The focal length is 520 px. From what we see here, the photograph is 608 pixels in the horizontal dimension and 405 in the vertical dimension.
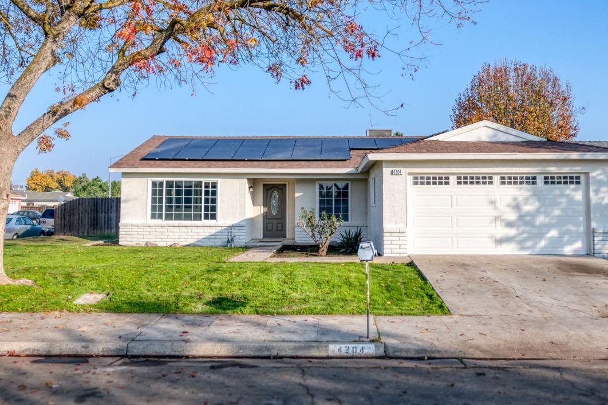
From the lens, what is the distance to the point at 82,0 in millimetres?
9805

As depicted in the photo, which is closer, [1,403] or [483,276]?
[1,403]

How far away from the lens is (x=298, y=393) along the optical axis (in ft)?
16.4

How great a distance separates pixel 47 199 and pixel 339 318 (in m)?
69.4

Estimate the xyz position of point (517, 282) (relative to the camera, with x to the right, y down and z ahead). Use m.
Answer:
(4.18, 1.56, 10.20)

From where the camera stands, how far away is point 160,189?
18.9 m

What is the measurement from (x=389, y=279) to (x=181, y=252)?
747 cm

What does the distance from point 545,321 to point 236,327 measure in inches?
174

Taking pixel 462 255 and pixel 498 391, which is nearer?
pixel 498 391

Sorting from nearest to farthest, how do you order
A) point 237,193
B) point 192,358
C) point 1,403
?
1. point 1,403
2. point 192,358
3. point 237,193

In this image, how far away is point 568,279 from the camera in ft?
34.4

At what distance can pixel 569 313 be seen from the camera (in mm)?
8059

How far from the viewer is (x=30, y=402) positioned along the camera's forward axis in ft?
15.7

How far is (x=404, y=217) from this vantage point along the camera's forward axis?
13630 mm

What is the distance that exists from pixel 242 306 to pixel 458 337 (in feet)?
11.4

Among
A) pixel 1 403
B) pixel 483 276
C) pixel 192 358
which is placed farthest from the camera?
pixel 483 276

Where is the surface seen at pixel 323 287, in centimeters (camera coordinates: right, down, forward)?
(37, 156, 967)

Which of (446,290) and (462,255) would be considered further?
(462,255)

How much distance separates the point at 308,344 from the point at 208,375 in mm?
1369

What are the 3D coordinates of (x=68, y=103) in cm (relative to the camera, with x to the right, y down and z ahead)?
(-439, -184, 987)

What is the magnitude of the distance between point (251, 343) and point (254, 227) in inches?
516

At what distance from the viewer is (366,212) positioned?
18593mm

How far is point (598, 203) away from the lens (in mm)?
13298
